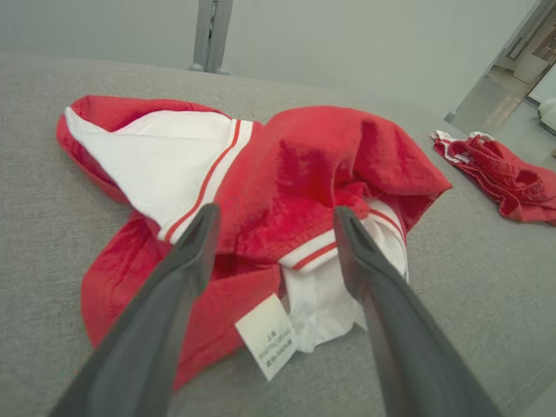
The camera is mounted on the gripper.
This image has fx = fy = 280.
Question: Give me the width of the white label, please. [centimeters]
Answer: 2.6 centimeters

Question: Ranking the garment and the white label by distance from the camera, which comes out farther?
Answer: the garment

